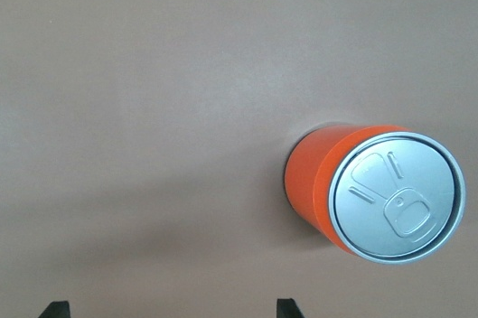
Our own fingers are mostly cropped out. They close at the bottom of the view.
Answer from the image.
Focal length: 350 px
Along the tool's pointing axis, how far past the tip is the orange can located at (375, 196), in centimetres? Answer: 25.8
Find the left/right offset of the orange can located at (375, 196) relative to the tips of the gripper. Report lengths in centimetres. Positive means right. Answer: 22.9
